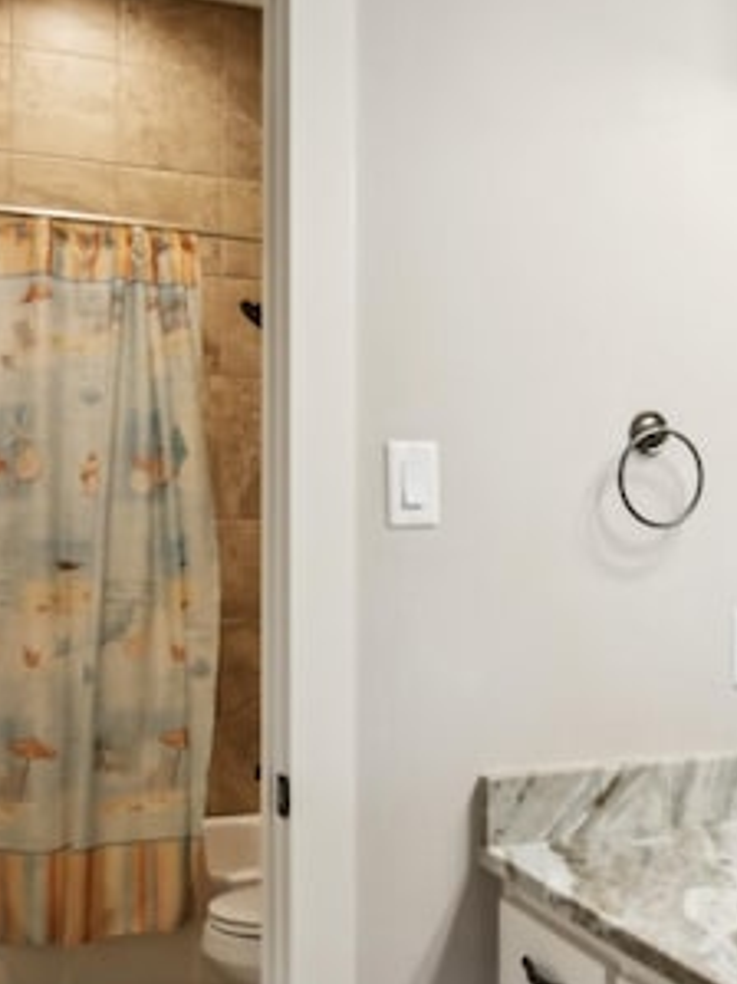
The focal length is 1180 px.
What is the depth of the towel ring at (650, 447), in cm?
172.7
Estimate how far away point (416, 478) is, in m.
1.579
